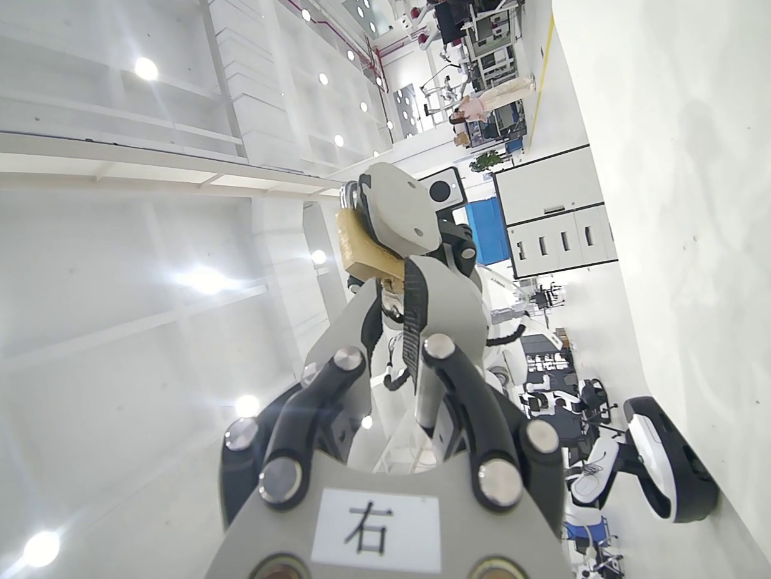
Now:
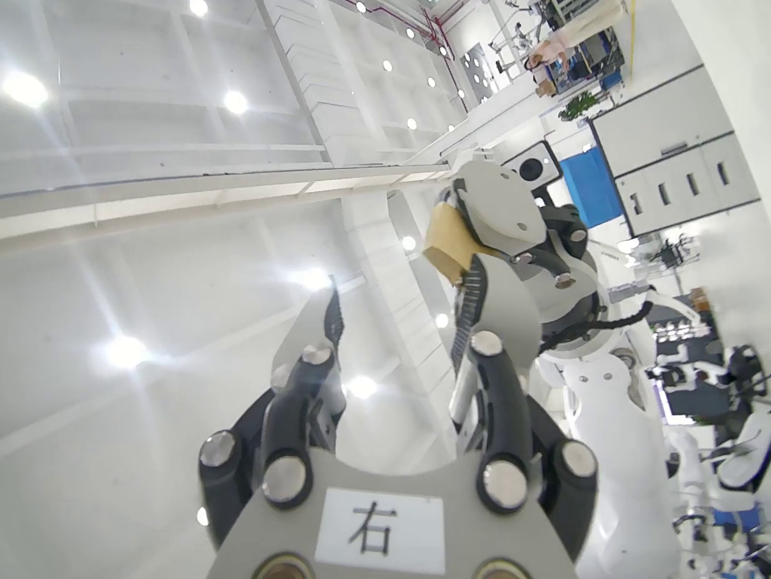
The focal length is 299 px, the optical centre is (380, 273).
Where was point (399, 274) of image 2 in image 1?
[305, 287]
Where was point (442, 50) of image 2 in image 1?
[378, 80]
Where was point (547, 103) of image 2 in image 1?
[462, 152]
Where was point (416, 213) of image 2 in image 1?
[330, 228]
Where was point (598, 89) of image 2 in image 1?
[503, 150]
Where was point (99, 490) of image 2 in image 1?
out of view
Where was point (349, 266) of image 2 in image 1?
[250, 273]
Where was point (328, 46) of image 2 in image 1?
[264, 41]
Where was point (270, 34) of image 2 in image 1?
[203, 10]
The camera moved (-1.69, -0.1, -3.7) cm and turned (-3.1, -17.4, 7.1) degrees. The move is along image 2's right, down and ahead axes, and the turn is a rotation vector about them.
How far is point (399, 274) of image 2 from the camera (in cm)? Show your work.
In image 1: (305, 287)
Lens distortion: small
Without the rotation = (305, 287) rotated by (3.1, 17.4, -7.1) degrees = (398, 274)
Parallax in x = 398 - 399 = -1 px, too small to triangulate
Depth ≈ 490.8 cm
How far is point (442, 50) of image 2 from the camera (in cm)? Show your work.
In image 1: (378, 80)
Lens distortion: small
Without the rotation = (378, 80) rotated by (3.1, 17.4, -7.1) degrees = (446, 45)
Parallax in y = 45 - 50 = -5 px, too small to triangulate
Depth ≈ 745.5 cm
